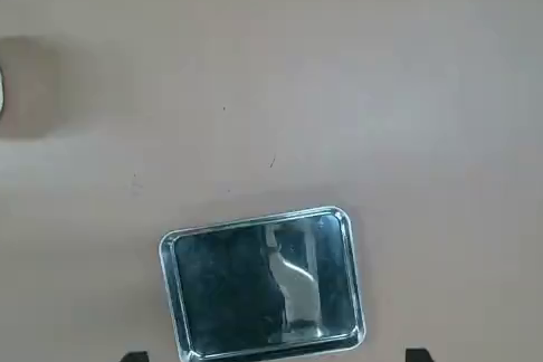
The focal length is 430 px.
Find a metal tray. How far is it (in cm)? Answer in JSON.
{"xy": [263, 288], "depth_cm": 61.2}
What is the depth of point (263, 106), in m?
0.594
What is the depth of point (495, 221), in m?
0.607
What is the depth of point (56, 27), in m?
0.586
